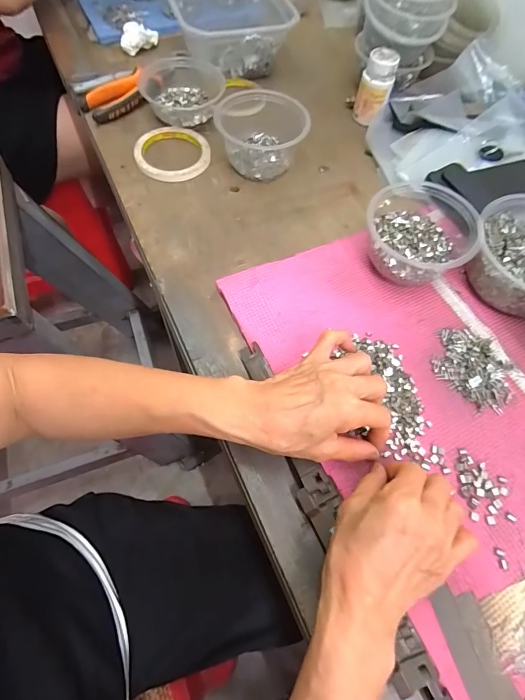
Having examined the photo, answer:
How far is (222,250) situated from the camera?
0.452 m

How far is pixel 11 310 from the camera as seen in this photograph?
456 millimetres

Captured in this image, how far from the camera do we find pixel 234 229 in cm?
46.9

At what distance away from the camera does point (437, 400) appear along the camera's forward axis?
370 mm

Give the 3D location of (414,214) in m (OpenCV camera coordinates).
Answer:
(0.172, -0.152, 0.433)

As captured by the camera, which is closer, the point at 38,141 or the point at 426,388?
the point at 426,388

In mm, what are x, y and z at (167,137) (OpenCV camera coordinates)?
(-129, -290, 523)

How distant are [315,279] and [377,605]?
30.2cm

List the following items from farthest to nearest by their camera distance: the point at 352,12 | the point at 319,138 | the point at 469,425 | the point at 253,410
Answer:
the point at 352,12 → the point at 319,138 → the point at 469,425 → the point at 253,410

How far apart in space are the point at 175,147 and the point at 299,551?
0.504m

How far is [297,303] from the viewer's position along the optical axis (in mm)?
411

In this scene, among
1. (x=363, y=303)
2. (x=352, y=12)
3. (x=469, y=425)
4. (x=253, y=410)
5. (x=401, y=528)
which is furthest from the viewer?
(x=352, y=12)

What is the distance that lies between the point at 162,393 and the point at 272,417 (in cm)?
9.1

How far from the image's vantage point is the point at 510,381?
0.380 metres

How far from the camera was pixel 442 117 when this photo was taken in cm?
54.4

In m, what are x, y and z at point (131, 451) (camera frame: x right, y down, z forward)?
(-0.295, 0.228, 0.863)

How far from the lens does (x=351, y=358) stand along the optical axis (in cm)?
32.3

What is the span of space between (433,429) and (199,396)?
219 mm

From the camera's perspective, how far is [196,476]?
997 millimetres

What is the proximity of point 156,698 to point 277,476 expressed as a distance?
0.353 meters

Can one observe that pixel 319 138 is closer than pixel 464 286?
No

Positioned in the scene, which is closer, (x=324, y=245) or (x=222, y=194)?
(x=324, y=245)

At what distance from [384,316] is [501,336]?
127mm
